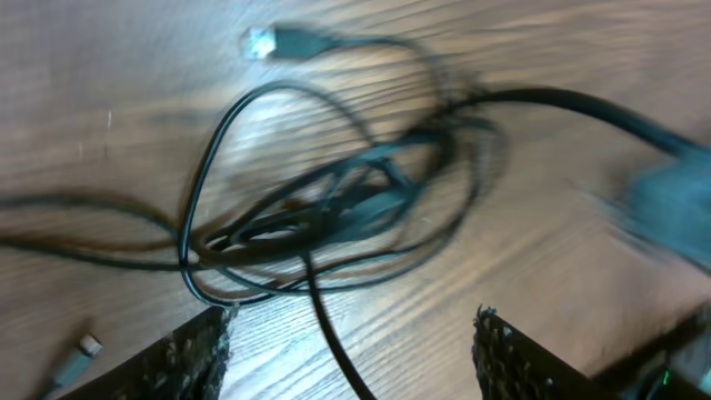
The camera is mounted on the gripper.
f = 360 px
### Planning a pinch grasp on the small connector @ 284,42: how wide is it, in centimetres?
~1.7 centimetres.

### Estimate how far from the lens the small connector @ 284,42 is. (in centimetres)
~19.3 centimetres.

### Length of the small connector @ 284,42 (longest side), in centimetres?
~5.3 centimetres.

